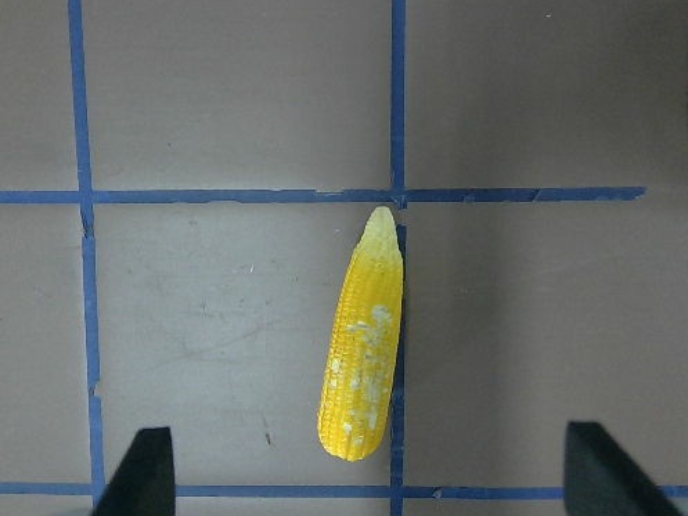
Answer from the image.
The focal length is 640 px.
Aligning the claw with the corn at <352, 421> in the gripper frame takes 0.5 in to the right and 4.9 in down.
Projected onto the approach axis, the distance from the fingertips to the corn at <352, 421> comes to 11.2 in.
